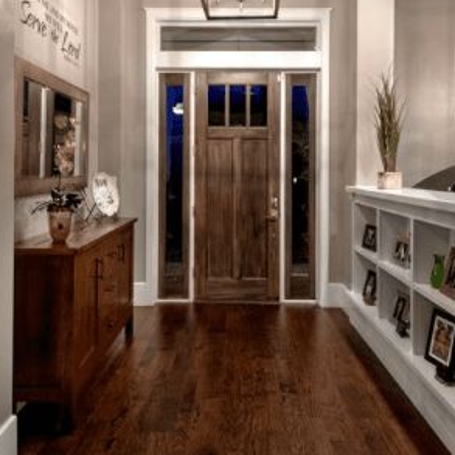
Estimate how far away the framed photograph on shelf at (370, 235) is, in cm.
518.4
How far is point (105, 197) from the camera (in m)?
4.70
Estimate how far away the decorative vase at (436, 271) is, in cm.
350.8
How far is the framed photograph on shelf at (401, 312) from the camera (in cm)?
421.1
